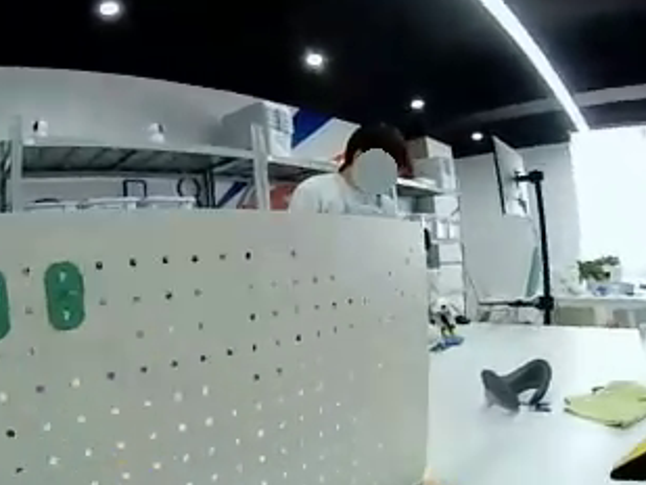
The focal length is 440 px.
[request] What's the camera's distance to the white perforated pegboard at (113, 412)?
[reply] 0.9 feet
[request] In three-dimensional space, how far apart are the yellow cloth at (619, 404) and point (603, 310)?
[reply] 8.8 feet
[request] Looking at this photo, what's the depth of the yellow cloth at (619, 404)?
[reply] 2.4 feet
